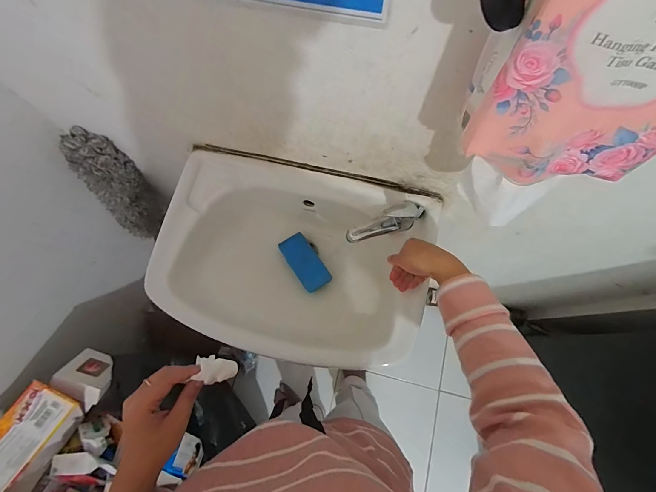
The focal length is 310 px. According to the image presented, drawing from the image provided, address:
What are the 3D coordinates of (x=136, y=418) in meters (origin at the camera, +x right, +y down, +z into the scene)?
(-0.201, 0.181, 0.325)

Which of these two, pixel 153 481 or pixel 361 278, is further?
pixel 361 278

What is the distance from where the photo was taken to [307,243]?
0.68 meters

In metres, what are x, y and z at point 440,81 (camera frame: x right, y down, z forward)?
(0.124, -0.182, 0.340)

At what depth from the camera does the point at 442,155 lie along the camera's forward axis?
462 mm

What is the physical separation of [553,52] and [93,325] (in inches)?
46.95

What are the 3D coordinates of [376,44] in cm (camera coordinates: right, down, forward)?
(4.9, -20.7, 31.7)

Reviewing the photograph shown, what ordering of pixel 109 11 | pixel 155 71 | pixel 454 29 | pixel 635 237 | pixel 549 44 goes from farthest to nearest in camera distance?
pixel 635 237
pixel 155 71
pixel 109 11
pixel 454 29
pixel 549 44

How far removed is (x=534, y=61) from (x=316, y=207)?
45.8 centimetres

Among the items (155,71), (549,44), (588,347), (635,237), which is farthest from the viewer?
(588,347)

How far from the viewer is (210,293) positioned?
631 millimetres

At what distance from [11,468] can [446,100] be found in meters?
0.99

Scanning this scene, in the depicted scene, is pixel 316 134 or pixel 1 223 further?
pixel 1 223

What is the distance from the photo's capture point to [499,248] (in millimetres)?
727

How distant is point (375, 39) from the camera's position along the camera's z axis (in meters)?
0.31

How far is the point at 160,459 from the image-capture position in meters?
0.33

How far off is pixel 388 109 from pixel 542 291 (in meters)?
0.90

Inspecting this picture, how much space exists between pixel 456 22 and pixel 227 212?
1.593 ft

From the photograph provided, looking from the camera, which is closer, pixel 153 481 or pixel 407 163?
pixel 153 481

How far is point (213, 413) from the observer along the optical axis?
74.6cm

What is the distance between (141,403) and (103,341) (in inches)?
34.06

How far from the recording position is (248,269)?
0.66 m

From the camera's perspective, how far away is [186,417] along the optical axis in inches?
13.67
